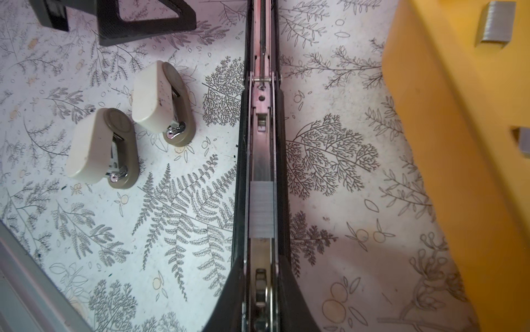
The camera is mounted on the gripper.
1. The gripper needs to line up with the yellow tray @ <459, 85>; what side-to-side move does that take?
right 6.1 centimetres
